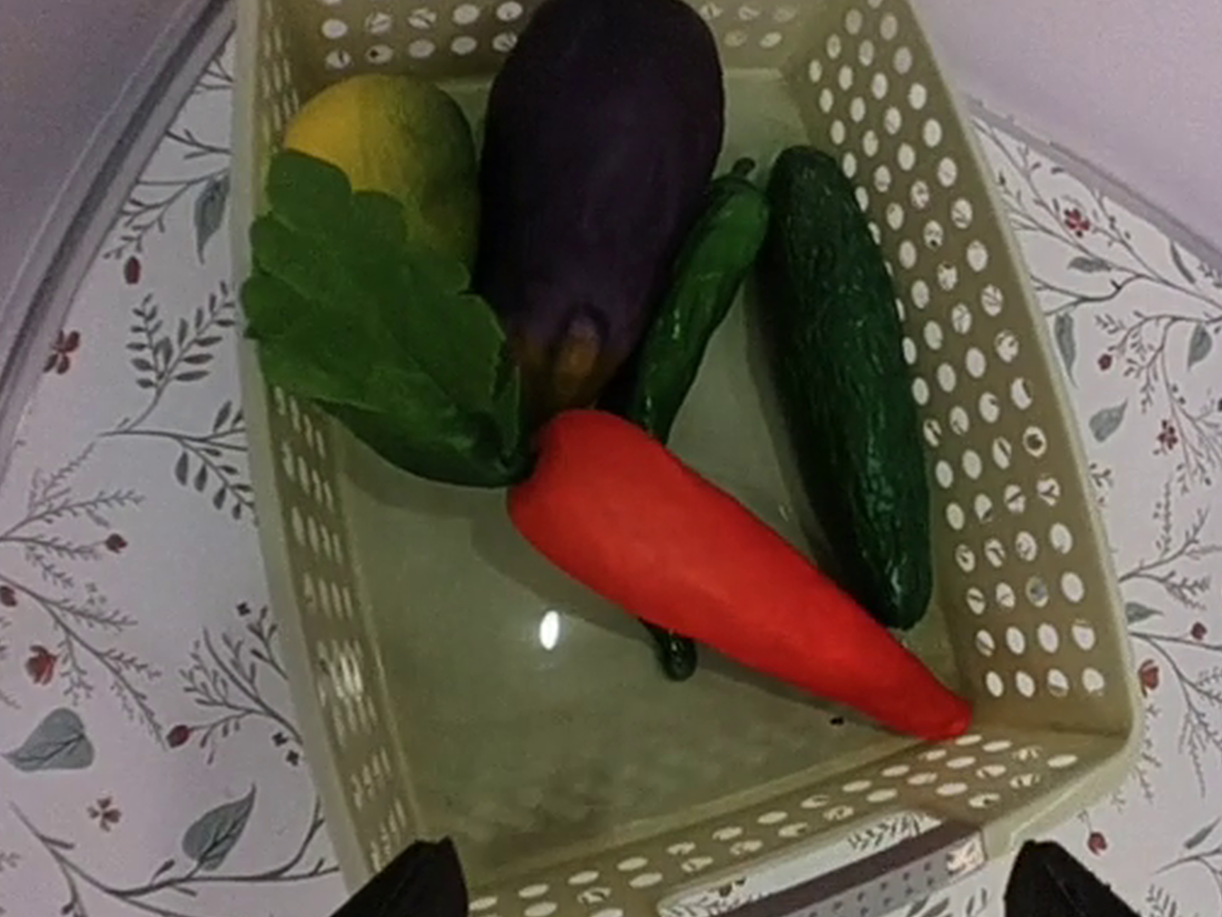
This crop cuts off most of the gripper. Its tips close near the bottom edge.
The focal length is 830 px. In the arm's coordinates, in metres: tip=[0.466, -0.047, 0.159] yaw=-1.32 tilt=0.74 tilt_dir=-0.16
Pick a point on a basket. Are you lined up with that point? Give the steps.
Basket: pixel (483, 707)
Spot straight below the gripper: (559, 752)
Gap right in the image ≈ -0.023 m
Gap up in the image ≈ 0.013 m
Image right, in the arm's axes = (cos(yaw), sin(yaw)) = (cos(-1.32), sin(-1.32)) = (0.248, -0.969)
Image up, in the arm's axes = (-sin(yaw), cos(yaw)) = (0.969, 0.248)
Move = gap right × image right + gap up × image up = -0.023 × (0.248, -0.969) + 0.013 × (0.969, 0.248) = (0.007, 0.026) m
Target = tip + move = (0.466, -0.047) + (0.007, 0.026) = (0.473, -0.021) m
Length of the move = √(0.007² + 0.026²) = 0.027 m
Lined up (within 0.02 m)? 0.027 ≥ 0.02, so no
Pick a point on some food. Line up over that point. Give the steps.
Food: pixel (612, 508)
Spot straight below the gripper: (559, 752)
Gap right in the image ≈ 0.002 m
Gap up in the image ≈ 0.065 m
Image right, in the arm's axes = (cos(yaw), sin(yaw)) = (cos(-1.32), sin(-1.32)) = (0.248, -0.969)
Image up, in the arm's axes = (-sin(yaw), cos(yaw)) = (0.969, 0.248)
Move = gap right × image right + gap up × image up = 0.002 × (0.248, -0.969) + 0.065 × (0.969, 0.248) = (0.063, 0.014) m
Target = tip + move = (0.466, -0.047) + (0.063, 0.014) = (0.529, -0.033) m
Length of the move = √(0.063² + 0.014²) = 0.065 m
Lined up before the move (within 0.02 m)? 0.065 ≥ 0.02, so no
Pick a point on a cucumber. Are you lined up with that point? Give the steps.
Cucumber: pixel (828, 289)
Spot straight below the gripper: (559, 752)
Gap right in the image ≈ 0.073 m
Gap up in the image ≈ 0.142 m
Image right, in the arm's axes = (cos(yaw), sin(yaw)) = (cos(-1.32), sin(-1.32)) = (0.248, -0.969)
Image up, in the arm's axes = (-sin(yaw), cos(yaw)) = (0.969, 0.248)
Move = gap right × image right + gap up × image up = 0.073 × (0.248, -0.969) + 0.142 × (0.969, 0.248) = (0.156, -0.036) m
Target = tip + move = (0.466, -0.047) + (0.156, -0.036) = (0.622, -0.083) m
Length of the move = √(0.156² + (-0.036)²) = 0.160 m
Lined up (within 0.02 m)? 0.160 ≥ 0.02, so no
